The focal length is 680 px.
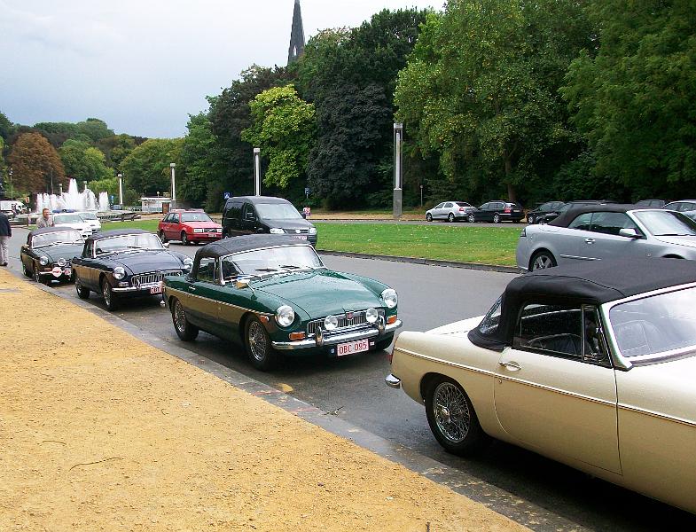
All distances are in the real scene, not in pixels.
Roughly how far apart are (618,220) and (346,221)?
4263 cm

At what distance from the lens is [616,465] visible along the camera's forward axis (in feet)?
12.9

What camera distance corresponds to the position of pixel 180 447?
5.17m

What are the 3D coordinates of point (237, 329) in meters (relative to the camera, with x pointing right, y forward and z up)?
(-1.37, 8.43, -0.78)

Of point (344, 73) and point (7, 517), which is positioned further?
point (344, 73)

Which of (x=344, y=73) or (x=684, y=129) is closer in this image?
(x=684, y=129)

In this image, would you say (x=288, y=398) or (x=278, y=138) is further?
(x=278, y=138)

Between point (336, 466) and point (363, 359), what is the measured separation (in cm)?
396

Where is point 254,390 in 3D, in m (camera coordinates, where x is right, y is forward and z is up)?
(-0.96, 7.04, -1.28)

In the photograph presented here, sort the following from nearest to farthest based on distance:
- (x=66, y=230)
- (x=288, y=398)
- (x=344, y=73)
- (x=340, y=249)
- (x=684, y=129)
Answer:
1. (x=288, y=398)
2. (x=66, y=230)
3. (x=340, y=249)
4. (x=684, y=129)
5. (x=344, y=73)

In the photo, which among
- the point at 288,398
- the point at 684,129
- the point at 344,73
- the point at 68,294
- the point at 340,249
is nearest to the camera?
the point at 288,398

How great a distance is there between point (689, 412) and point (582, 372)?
0.72 meters

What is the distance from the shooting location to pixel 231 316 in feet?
27.9

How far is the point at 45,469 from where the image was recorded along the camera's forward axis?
4770 millimetres

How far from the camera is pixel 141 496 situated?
426 centimetres

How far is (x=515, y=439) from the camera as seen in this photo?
183 inches

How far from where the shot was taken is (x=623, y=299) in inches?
166

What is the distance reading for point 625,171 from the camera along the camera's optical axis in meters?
39.1

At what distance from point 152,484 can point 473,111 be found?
5080cm

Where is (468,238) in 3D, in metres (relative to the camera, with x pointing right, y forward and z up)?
(5.14, 29.17, 1.19)

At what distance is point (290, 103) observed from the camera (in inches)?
3123

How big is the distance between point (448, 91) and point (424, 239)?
29518mm

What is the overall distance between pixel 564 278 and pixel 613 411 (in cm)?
104
